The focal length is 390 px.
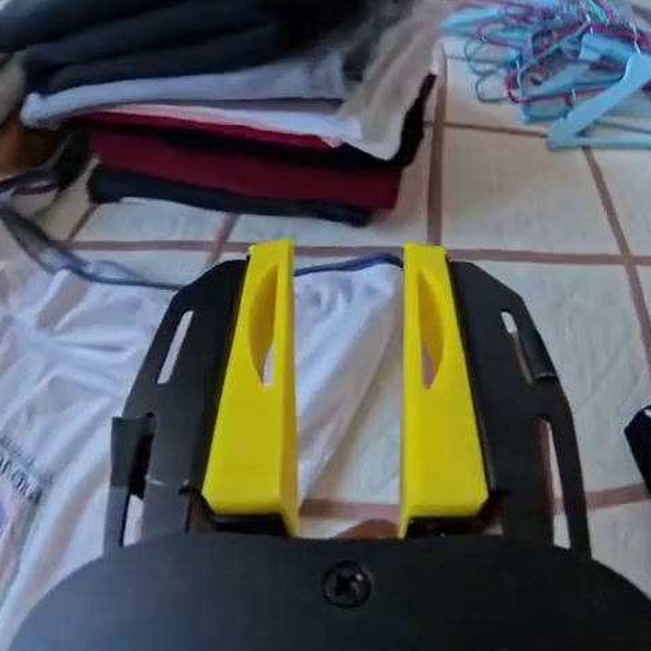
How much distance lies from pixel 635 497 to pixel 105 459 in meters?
0.348

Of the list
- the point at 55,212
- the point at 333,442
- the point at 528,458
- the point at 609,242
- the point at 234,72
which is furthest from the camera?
the point at 55,212

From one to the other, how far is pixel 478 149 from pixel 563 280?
177mm

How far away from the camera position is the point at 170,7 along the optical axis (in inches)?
6.11

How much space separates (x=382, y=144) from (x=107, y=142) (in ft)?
0.864

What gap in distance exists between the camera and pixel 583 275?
274 millimetres

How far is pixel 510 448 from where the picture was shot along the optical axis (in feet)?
0.217

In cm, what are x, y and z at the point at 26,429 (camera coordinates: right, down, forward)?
(-23.3, 8.3, 24.7)

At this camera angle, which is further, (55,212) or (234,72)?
(55,212)

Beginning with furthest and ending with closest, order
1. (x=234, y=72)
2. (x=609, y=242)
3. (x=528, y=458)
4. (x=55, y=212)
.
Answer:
(x=55, y=212), (x=609, y=242), (x=234, y=72), (x=528, y=458)

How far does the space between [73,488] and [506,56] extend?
2.267 feet

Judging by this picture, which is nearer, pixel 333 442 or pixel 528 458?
pixel 528 458

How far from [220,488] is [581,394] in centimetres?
25.5

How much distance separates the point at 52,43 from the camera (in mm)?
193

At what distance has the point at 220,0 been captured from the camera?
14.5 centimetres

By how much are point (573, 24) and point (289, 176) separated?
0.538 m

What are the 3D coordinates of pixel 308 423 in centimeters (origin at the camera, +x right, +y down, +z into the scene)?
(-1.1, 6.1, 23.8)

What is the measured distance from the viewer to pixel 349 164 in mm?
258

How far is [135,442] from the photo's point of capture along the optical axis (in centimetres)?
7.2

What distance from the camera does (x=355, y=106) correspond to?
204 millimetres

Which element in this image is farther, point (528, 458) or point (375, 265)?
point (375, 265)

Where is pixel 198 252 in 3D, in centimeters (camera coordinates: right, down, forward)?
(-10.9, -6.1, 31.8)

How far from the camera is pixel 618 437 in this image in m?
0.211
